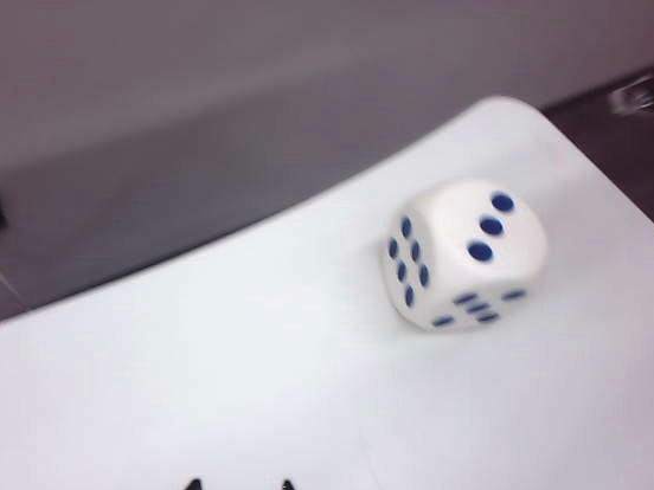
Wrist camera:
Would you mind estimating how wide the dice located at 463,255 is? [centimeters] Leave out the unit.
10.8
